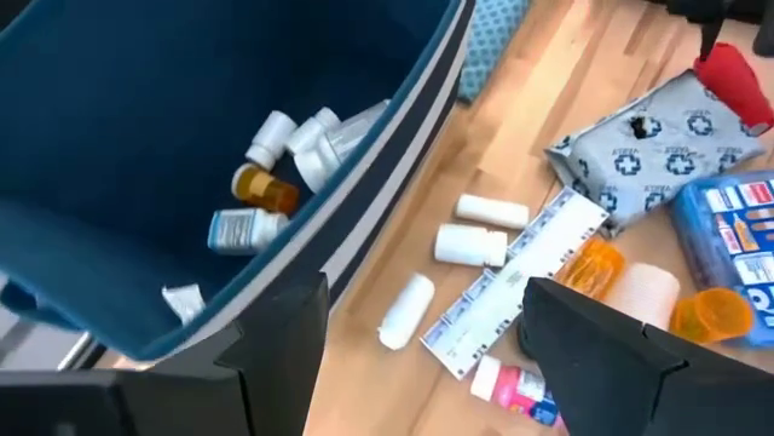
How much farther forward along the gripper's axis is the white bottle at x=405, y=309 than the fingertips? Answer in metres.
approx. 0.252 metres
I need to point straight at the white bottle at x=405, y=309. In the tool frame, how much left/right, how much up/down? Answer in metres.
0.005 metres right, 0.166 metres down
